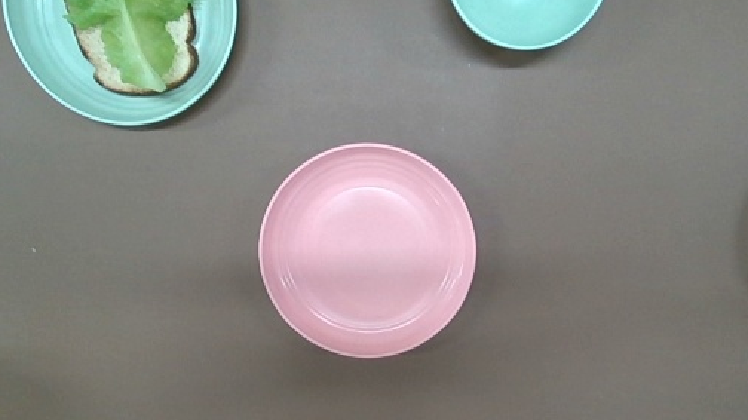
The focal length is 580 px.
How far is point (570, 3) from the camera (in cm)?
48.3
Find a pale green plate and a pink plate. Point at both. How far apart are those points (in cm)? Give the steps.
Pale green plate: at (33, 8), depth ≈ 49.4 cm
Pink plate: at (367, 232), depth ≈ 54.1 cm
Difference across the image ≈ 34.7 cm
Depth difference = 54.1 − 49.4 = 4.7 cm
Total distance = √(difference across the image² + depth difference²) = √(34.7² + 4.7²) = 35.0 cm
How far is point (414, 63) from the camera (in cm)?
51.8
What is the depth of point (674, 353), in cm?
56.3
